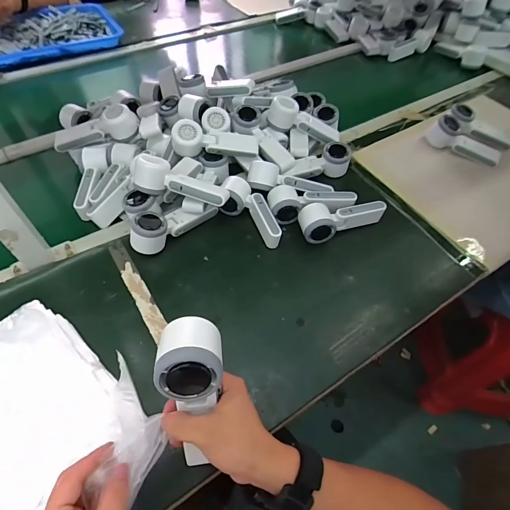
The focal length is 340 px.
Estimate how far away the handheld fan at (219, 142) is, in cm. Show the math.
Opposite edges: (171, 138), (255, 138)
True size ≈ 16.4 cm
Size in pixels = 255 − 171 = 84 px
Distance = focal length × true size ÷ size in pixels = 340 × 16.4 ÷ 84 = 66.4 cm
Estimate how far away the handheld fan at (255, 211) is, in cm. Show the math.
Opposite edges: (221, 186), (282, 233)
True size ≈ 14.2 cm
Size in pixels = √((282 − 221)² + (233 − 186)²) = 77 px
Distance = focal length × true size ÷ size in pixels = 340 × 14.2 ÷ 77 = 62.7 cm
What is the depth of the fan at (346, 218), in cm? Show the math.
Opposite edges: (302, 233), (384, 202)
True size ≈ 16.1 cm
Size in pixels = √((384 − 302)² + (233 − 202)²) = 88 px
Distance = focal length × true size ÷ size in pixels = 340 × 16.1 ÷ 88 = 62.2 cm
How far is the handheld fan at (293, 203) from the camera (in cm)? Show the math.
Opposite edges: (272, 213), (354, 192)
True size ≈ 16.0 cm
Size in pixels = √((354 − 272)² + (213 − 192)²) = 85 px
Distance = focal length × true size ÷ size in pixels = 340 × 16.0 ÷ 85 = 64.0 cm
